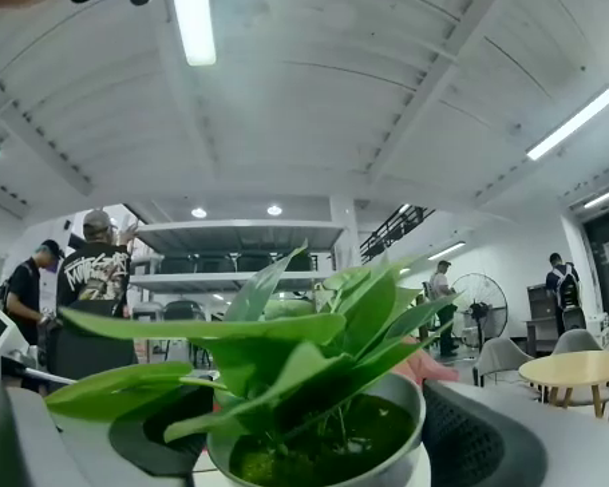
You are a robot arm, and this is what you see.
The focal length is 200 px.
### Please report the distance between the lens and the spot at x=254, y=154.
2.30 meters

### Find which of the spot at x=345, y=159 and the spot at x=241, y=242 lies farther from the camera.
the spot at x=345, y=159

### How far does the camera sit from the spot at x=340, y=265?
2.10 meters

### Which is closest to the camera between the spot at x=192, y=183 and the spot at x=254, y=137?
the spot at x=254, y=137

